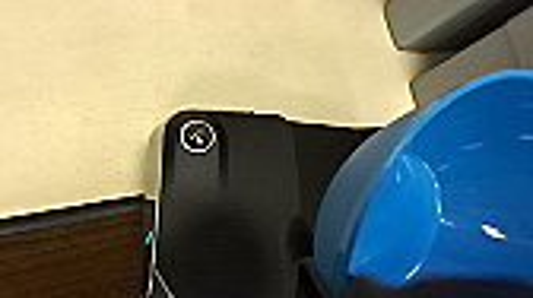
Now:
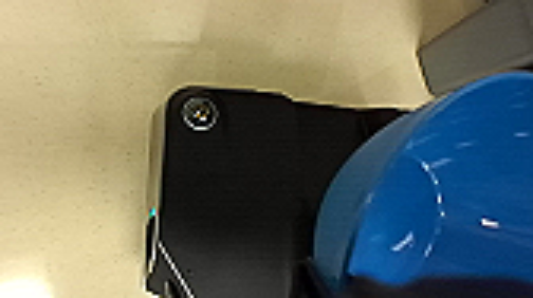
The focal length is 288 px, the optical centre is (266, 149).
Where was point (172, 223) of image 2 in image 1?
[169, 251]
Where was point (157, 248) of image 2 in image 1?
[153, 277]
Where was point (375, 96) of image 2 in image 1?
[365, 115]
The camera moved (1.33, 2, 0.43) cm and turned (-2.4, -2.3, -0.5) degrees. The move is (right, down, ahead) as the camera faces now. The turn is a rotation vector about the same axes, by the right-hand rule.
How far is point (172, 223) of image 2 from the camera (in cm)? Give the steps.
Match in image 1: (169, 251)
Lens distortion: small
With the camera's turn undone = (169, 251) rotated by (2.4, 2.3, 0.5) degrees = (182, 236)
Shift in y = 236 - 223 = 13 px
Pixels from centre = 236 - 149 = 87 px
Depth = (focal length * move down - pixels from centre * move ahead) / shift = (288 * 2 - 87 * 0.43) / 13 = (576 - 37.41) / 13 = 538.59 / 13 = 41.4 cm
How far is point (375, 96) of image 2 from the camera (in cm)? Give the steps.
Match in image 1: (365, 115)
Lens distortion: small
With the camera's turn undone = (365, 115) rotated by (2.4, 2.3, 0.5) degrees = (379, 103)
Shift in y = 103 - 96 = 7 px, too small to triangulate
Estimated depth ≈ 91.4 cm
